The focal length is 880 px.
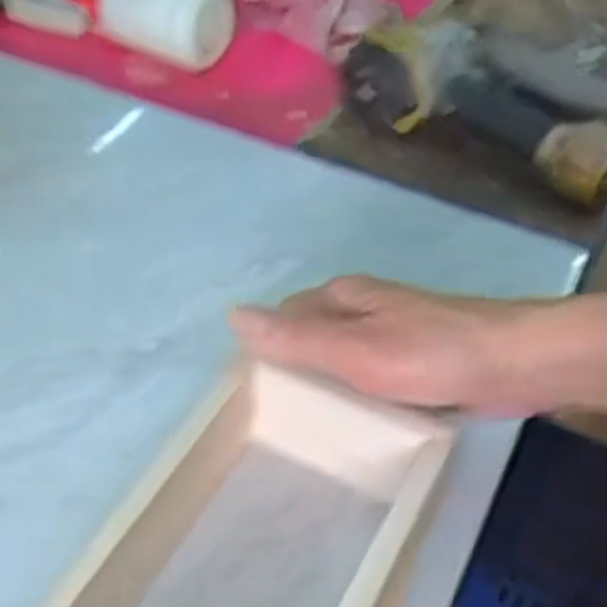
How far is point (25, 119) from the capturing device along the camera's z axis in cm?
60.8

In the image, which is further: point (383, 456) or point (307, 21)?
point (307, 21)

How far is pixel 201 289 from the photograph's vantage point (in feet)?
1.636

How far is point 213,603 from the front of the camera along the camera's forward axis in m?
0.366

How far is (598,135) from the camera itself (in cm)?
54.7

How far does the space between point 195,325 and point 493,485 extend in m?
0.177

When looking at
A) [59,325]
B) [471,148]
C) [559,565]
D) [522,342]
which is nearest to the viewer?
[522,342]

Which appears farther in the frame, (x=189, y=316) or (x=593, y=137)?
(x=593, y=137)

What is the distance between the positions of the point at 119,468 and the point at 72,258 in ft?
0.470

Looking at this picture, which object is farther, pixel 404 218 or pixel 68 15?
pixel 68 15

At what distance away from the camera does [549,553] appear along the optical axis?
86.5cm

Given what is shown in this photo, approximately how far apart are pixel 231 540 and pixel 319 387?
0.262 feet

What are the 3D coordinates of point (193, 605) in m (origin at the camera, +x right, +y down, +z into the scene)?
(-0.046, 0.125, 0.364)

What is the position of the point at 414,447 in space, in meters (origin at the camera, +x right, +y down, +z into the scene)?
(0.046, 0.060, 0.367)

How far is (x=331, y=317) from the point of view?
37.0 cm

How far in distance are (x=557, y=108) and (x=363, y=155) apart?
0.474 feet

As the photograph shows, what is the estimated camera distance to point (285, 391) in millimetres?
385

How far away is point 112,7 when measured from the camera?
662 millimetres

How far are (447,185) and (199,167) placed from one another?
0.594 ft

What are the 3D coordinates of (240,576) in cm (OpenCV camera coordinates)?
(-2.7, 11.6, 37.6)

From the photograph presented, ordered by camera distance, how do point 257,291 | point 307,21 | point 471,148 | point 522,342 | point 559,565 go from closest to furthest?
point 522,342 → point 257,291 → point 471,148 → point 307,21 → point 559,565

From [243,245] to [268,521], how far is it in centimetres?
18.2

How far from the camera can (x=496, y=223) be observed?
0.548 meters
